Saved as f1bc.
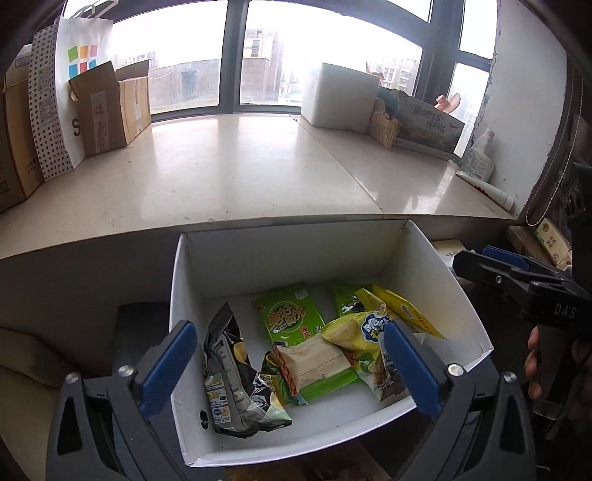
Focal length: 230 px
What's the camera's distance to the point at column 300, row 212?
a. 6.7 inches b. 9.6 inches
b. 9.6 inches
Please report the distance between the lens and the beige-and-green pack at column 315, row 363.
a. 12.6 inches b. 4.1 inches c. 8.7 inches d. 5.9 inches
c. 8.7 inches
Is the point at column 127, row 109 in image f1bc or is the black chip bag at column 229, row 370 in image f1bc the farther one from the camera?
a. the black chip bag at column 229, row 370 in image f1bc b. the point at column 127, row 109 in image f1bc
b. the point at column 127, row 109 in image f1bc
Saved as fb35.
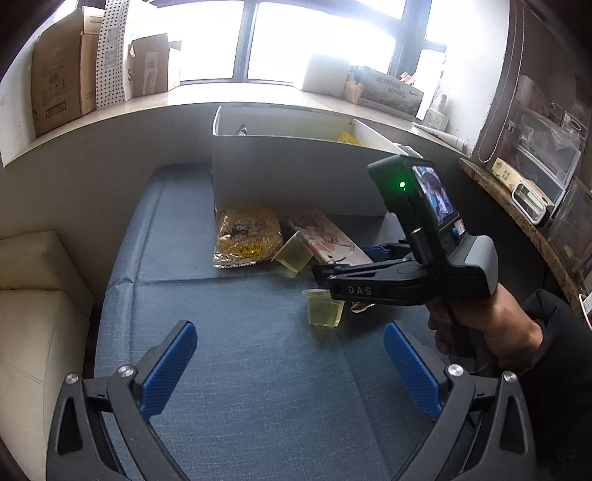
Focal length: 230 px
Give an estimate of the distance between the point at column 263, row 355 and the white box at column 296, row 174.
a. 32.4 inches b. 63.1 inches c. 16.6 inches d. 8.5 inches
d. 8.5 inches
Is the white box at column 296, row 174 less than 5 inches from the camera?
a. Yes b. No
b. No
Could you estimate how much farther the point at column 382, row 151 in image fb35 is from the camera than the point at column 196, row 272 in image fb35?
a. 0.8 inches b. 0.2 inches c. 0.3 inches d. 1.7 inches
d. 1.7 inches
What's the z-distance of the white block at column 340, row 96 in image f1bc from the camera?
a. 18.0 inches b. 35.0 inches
a. 18.0 inches
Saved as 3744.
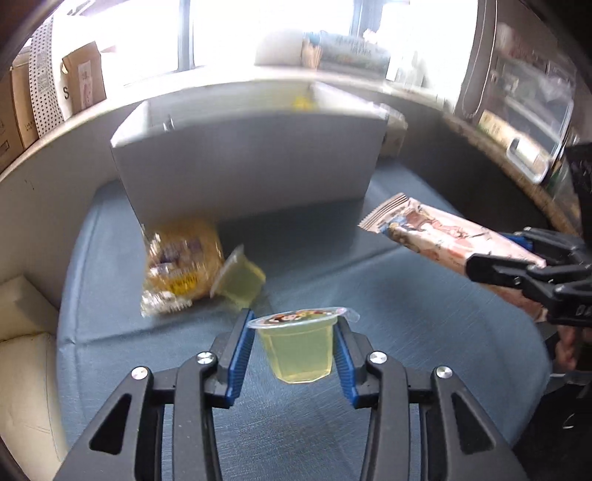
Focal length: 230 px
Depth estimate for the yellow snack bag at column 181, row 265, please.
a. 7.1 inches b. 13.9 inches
a. 7.1 inches
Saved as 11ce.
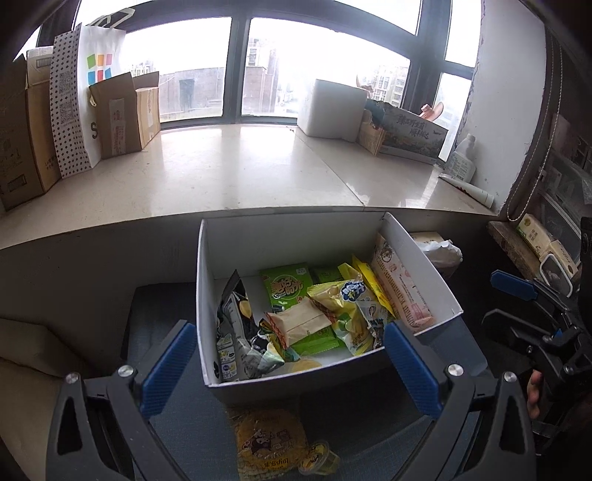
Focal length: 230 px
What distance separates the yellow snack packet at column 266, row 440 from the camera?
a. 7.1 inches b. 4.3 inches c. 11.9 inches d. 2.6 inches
a. 7.1 inches
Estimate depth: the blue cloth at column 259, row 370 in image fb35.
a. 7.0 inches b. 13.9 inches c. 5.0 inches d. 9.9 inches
a. 7.0 inches
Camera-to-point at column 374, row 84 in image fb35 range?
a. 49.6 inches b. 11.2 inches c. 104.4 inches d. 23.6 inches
d. 23.6 inches
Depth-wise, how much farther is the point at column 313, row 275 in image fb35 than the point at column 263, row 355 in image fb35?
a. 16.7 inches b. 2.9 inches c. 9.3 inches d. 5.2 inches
b. 2.9 inches
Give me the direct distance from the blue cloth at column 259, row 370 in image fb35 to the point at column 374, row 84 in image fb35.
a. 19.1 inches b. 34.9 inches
b. 34.9 inches
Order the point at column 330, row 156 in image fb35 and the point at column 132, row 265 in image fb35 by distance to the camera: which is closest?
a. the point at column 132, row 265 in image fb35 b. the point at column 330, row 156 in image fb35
a. the point at column 132, row 265 in image fb35
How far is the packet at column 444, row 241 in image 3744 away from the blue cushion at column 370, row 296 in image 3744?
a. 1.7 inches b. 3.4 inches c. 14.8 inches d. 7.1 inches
b. 3.4 inches
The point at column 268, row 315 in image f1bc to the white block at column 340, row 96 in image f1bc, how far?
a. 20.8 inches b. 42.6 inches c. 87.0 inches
a. 20.8 inches
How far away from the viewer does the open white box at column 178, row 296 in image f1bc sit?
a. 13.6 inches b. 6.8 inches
b. 6.8 inches
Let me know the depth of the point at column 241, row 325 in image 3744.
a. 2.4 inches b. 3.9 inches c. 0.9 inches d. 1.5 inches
b. 3.9 inches
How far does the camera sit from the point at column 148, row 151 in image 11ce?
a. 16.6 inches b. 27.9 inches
a. 16.6 inches
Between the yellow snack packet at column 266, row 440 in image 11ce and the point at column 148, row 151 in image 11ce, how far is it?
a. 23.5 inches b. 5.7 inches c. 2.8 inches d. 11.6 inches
a. 23.5 inches
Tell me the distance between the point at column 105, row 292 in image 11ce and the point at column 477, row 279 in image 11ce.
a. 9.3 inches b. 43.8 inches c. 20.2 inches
b. 43.8 inches
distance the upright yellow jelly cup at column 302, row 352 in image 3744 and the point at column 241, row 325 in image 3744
1.2 inches
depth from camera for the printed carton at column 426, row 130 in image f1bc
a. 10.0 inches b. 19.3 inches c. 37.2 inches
b. 19.3 inches
